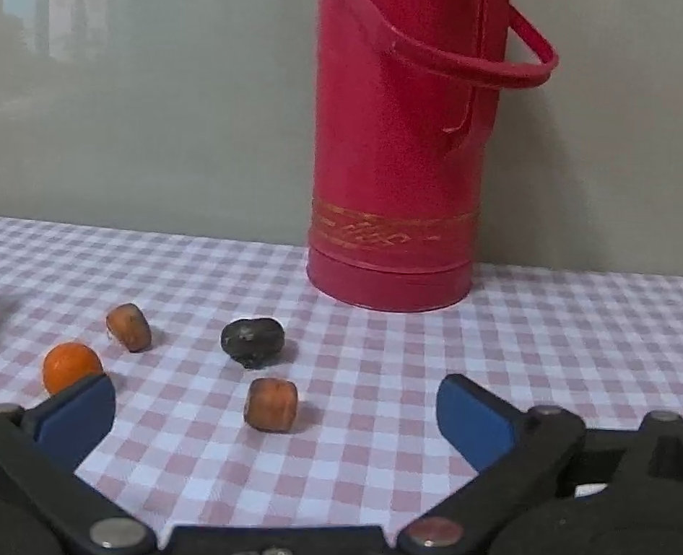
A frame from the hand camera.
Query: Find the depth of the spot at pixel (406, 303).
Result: 43.1cm
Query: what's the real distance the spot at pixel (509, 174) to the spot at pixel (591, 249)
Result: 12.7cm
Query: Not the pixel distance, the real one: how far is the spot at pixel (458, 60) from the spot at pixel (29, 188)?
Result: 56.1cm
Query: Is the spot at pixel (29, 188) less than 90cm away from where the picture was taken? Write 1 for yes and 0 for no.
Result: 1
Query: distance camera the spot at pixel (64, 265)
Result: 47.2cm
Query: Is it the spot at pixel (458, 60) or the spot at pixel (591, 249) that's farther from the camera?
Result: the spot at pixel (591, 249)
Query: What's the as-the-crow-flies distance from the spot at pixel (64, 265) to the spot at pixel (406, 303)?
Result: 32.2cm
